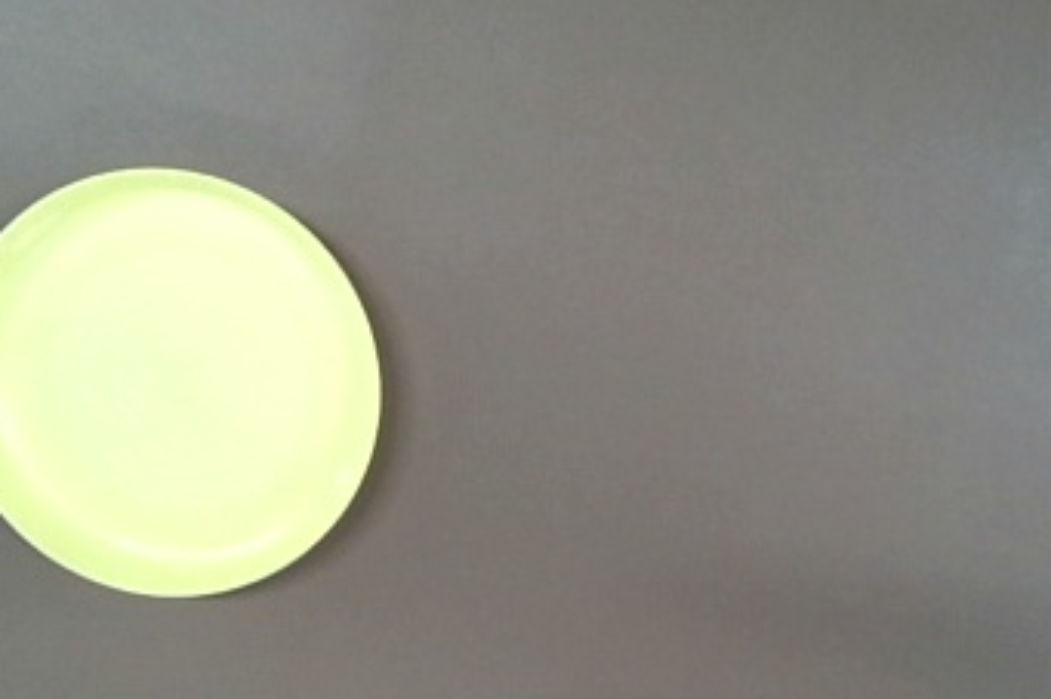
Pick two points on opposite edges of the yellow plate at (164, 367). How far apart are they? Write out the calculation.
Physical size ≈ 18.3 cm
Edges: (164, 170), (164, 595)
Size in the image = 595 - 170 = 425 px
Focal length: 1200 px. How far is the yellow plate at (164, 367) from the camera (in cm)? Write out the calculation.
Distance = focal length · physical size / size in the image = 1200 · 18.3 / 425 = 51.7 cm
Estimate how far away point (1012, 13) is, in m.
0.50
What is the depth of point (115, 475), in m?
0.53
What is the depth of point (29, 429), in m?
0.52
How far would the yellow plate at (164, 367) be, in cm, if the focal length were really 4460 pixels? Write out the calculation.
Distance = focal length · physical size / size in the image = 4460 · 18.3 / 425 = 192.0 cm
